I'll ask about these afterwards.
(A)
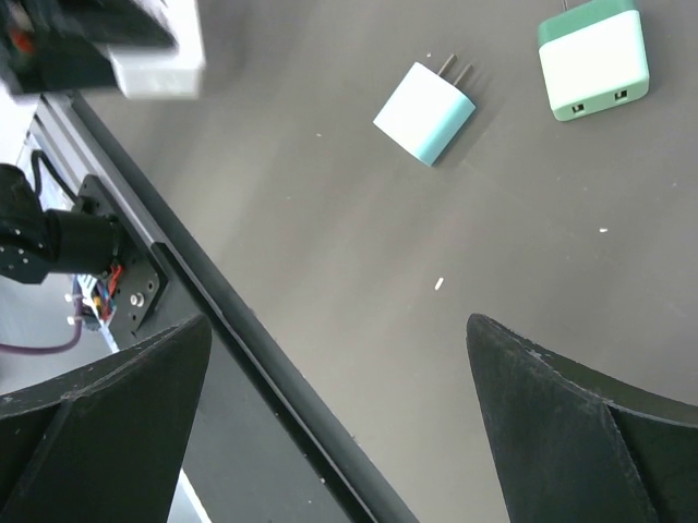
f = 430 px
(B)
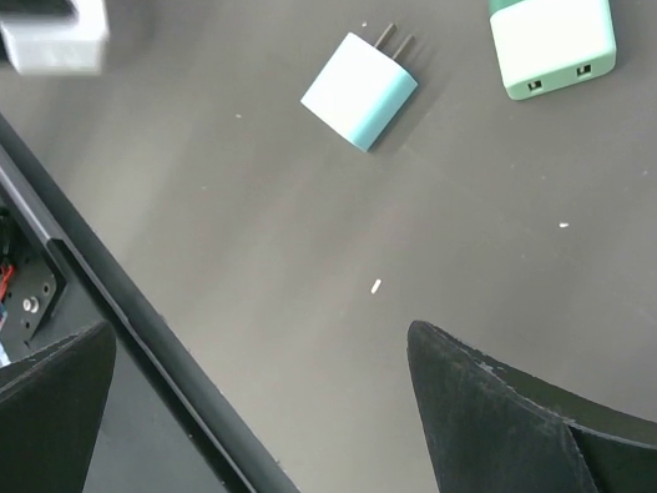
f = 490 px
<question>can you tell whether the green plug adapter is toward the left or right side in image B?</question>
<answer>right</answer>
